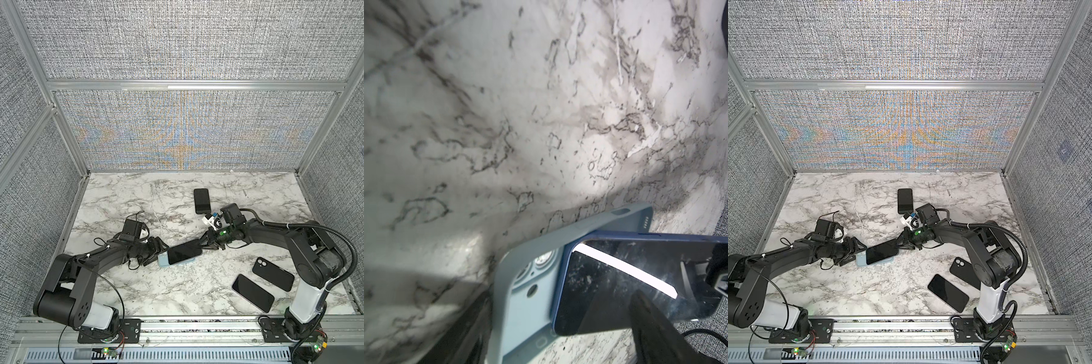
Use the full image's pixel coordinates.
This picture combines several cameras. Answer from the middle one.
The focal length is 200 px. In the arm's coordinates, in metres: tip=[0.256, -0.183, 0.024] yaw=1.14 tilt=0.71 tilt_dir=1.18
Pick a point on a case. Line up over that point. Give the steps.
Case: at (520, 314)
Where the gripper would land: (538, 284)
Error right in the image ≈ -0.011 m
Error up in the image ≈ -0.013 m
Image right, in the arm's axes = (cos(yaw), sin(yaw)) = (cos(1.14), sin(1.14)) = (0.418, 0.909)
Image up, in the arm's axes = (-sin(yaw), cos(yaw)) = (-0.909, 0.418)
Move = error right × image right + error up × image up = -0.011 × (0.418, 0.909) + (-0.013) × (-0.909, 0.418) = (0.007, -0.015) m
Goal = tip + move = (0.256, -0.183) + (0.007, -0.015) = (0.263, -0.198) m
Distance to move = √(0.007² + (-0.015)²) = 0.017 m
Lined up before moving (within 0.02 m)? 0.017 < 0.02, so yes
